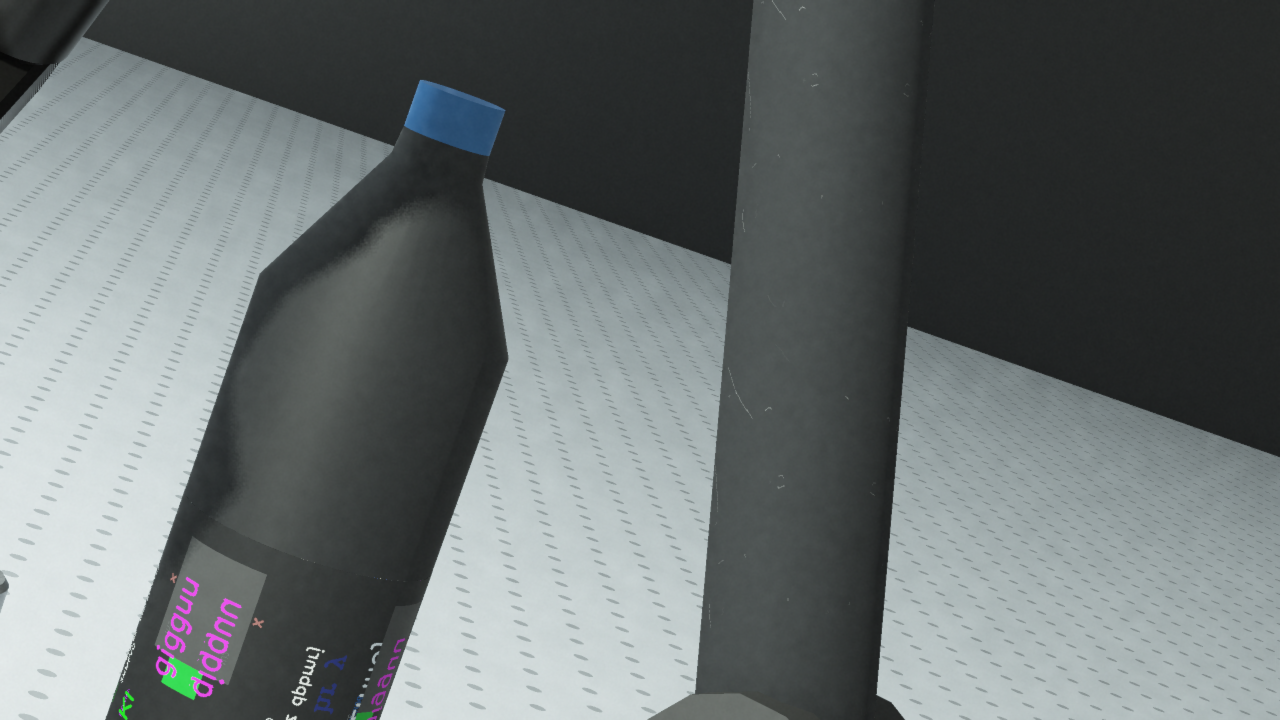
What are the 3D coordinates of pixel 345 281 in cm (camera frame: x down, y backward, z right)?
(-2.5, -93.4, -9.5)

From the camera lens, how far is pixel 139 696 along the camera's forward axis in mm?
959

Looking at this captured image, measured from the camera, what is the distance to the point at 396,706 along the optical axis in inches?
54.80

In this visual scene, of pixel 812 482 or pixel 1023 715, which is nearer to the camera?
pixel 812 482

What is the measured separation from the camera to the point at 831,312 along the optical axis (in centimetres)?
70.0

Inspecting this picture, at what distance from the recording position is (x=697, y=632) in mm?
1791

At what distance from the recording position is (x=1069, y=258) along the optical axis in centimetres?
443.8

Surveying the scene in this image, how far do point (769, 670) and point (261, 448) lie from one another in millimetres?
287

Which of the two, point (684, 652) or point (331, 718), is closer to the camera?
point (331, 718)

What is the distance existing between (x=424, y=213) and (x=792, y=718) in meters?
0.31

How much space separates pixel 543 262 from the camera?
3.50 metres

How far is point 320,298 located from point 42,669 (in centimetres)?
38.7

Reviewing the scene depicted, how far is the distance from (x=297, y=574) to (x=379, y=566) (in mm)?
27

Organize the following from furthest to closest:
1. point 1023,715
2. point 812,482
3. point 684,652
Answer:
point 1023,715, point 684,652, point 812,482

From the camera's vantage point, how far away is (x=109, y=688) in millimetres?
1260

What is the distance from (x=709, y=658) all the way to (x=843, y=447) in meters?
0.06

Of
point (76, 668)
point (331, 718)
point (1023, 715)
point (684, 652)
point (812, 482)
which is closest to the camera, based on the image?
point (812, 482)

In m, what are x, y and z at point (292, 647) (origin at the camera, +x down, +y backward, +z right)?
(0.093, -0.942, -0.113)

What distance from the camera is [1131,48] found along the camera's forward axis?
4.39 m

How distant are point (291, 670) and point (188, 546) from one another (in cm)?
5.4

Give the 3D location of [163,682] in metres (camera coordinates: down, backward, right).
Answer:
(0.106, -0.952, -0.157)

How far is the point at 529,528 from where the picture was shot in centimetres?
191.8
